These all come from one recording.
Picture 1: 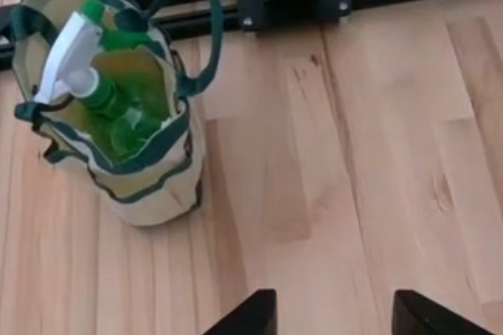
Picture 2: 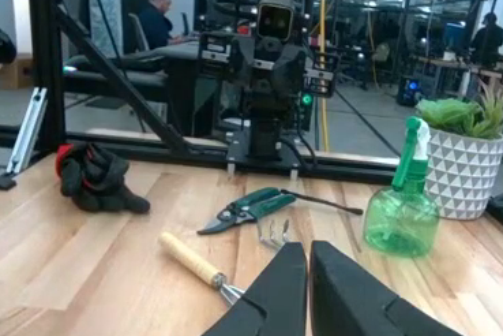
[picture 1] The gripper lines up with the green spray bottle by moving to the left.
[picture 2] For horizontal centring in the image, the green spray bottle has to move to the left.
